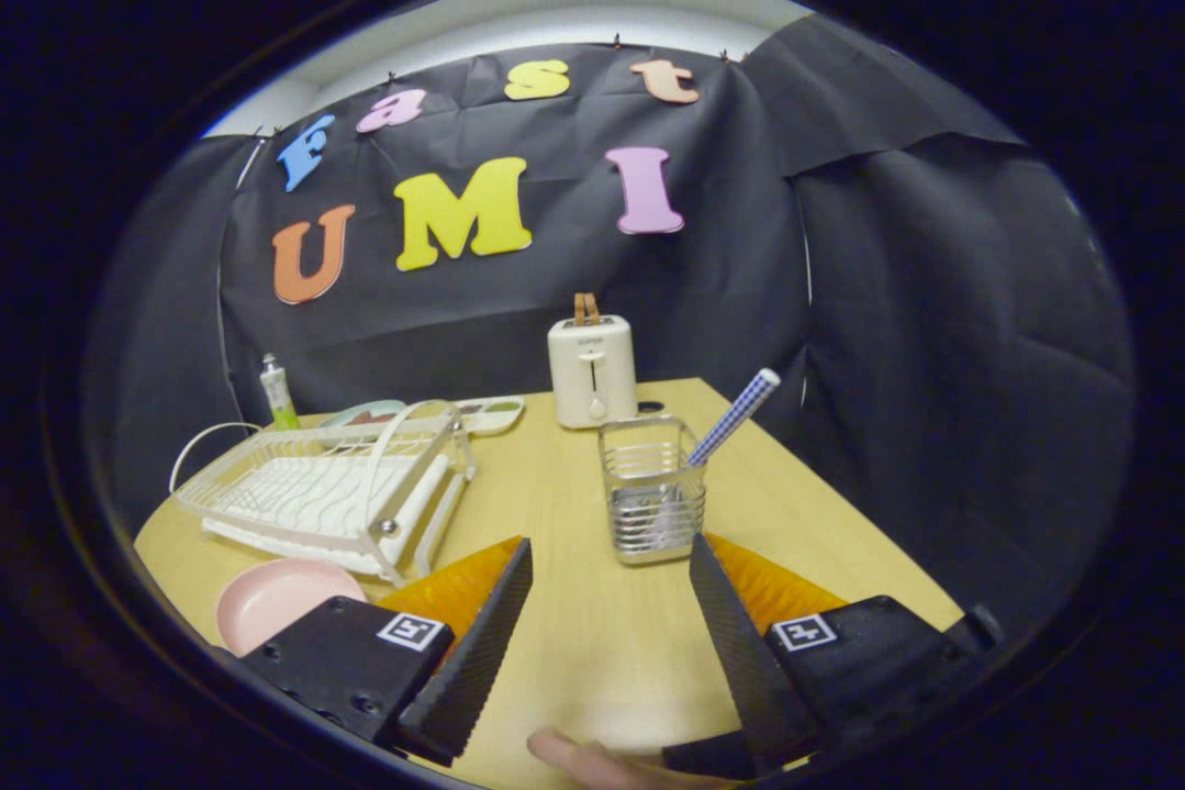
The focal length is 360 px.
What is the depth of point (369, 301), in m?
0.71
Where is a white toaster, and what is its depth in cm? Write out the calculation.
Pixel: (589, 347)
Opposite edges: (551, 375), (633, 367)
Span in pixels = √((633 - 551)² + (375 - 367)²) = 82 px
True span ≈ 11.9 cm
Distance = focal length · true span / span in pixels = 360 · 11.9 / 82 = 52.2 cm
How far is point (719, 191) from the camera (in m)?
0.75
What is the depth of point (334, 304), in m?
0.68
